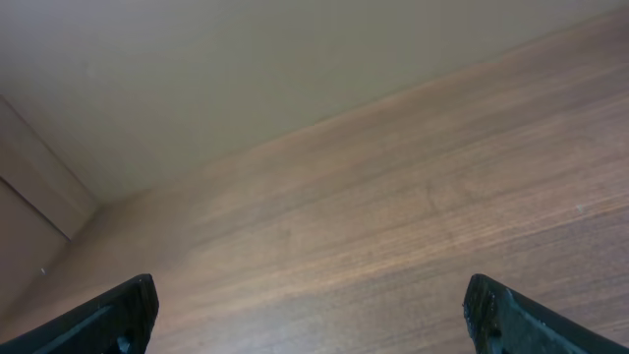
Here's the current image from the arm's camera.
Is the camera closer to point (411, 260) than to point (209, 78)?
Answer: Yes
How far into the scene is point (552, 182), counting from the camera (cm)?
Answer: 29.3
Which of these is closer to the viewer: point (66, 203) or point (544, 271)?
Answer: point (544, 271)
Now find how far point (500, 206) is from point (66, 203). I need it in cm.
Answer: 72.4
